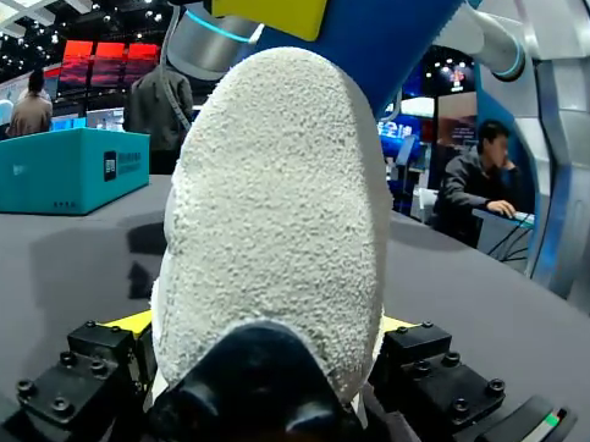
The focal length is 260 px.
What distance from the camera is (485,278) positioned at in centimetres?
23.8

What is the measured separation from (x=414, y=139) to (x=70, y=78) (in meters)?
6.055

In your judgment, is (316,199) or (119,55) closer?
(316,199)

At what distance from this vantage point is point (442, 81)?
352.9cm

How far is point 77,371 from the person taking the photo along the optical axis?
41 millimetres

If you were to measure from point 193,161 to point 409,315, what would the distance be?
0.182m

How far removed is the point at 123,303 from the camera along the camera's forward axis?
14.4cm

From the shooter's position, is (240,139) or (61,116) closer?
(240,139)

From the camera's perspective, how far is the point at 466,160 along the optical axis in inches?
47.98

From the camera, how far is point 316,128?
0.060 metres

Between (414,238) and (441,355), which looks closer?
(441,355)

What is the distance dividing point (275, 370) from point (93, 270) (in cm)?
21.4

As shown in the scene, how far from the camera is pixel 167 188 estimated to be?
59.8 centimetres

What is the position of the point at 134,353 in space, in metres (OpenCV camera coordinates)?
(-0.051, 0.044, 0.064)

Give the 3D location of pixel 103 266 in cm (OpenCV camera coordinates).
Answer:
(-17.1, 4.2, 18.4)

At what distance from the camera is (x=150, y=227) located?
11.91 inches

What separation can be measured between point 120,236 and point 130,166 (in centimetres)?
31.5
